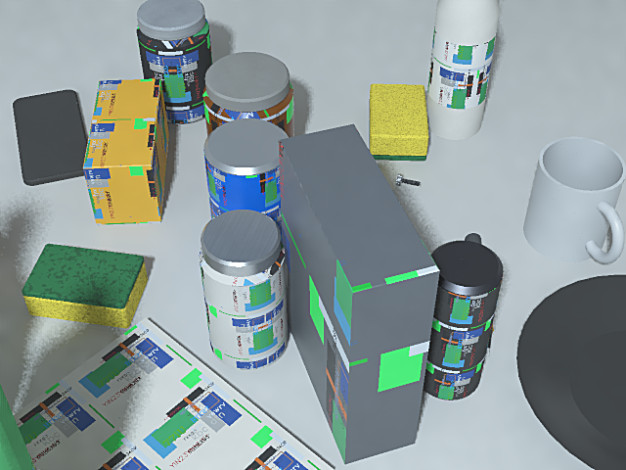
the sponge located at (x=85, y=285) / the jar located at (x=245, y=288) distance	17.3 cm
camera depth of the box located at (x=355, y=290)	54.9 cm
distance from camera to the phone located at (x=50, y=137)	94.5 cm
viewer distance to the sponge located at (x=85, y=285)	77.1 cm
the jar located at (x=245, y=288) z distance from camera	67.1 cm
